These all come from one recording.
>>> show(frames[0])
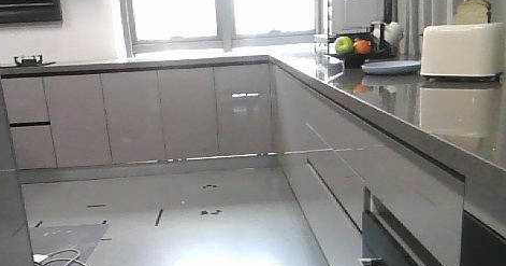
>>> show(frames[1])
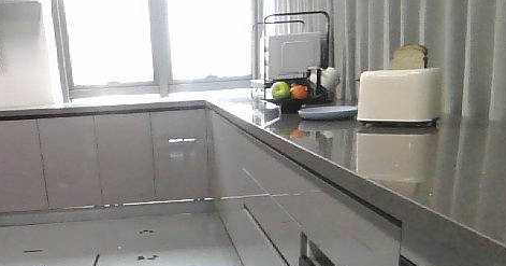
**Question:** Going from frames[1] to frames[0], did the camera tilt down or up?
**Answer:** down

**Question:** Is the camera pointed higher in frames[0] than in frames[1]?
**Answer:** no

